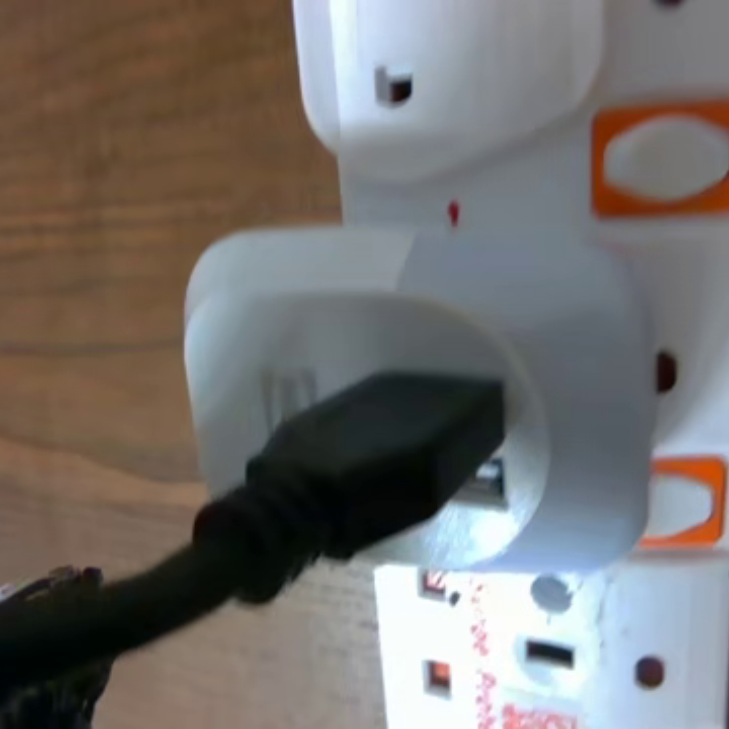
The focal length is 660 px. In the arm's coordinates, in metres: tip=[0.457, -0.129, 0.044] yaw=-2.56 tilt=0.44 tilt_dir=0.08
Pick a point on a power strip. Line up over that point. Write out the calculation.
Power strip: at (515, 649)
Where the gripper would land: (495, 469)
Error right in the picture ≈ 0.012 m
Error up in the picture ≈ -0.024 m
Picture right, in the arm's axes = (cos(yaw), sin(yaw)) = (cos(-2.56), sin(-2.56)) = (-0.836, -0.549)
Picture up, in the arm's axes = (-sin(yaw), cos(yaw)) = (0.549, -0.836)
Move = error right × picture right + error up × picture up = 0.012 × (-0.836, -0.549) + (-0.024) × (0.549, -0.836) = (-0.023, 0.013) m
Goal = tip + move = (0.457, -0.129) + (-0.023, 0.013) = (0.434, -0.116) m
Length of the move = √((-0.023)² + 0.013²) = 0.026 m
Lined up before moving (within 0.02 m)? 0.026 ≥ 0.02, so no
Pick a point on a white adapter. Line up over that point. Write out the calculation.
White adapter: at (327, 304)
Where the gripper would land: (495, 469)
Error right in the picture ≈ -0.007 m
Error up in the picture ≈ 0.044 m
Picture right, in the arm's axes = (cos(yaw), sin(yaw)) = (cos(-2.56), sin(-2.56)) = (-0.836, -0.549)
Picture up, in the arm's axes = (-sin(yaw), cos(yaw)) = (0.549, -0.836)
Move = error right × picture right + error up × picture up = -0.007 × (-0.836, -0.549) + 0.044 × (0.549, -0.836) = (0.030, -0.033) m
Goal = tip + move = (0.457, -0.129) + (0.030, -0.033) = (0.487, -0.162) m
Length of the move = √(0.030² + (-0.033)²) = 0.045 m
Lined up before moving (within 0.02 m)? 0.045 ≥ 0.02, so no
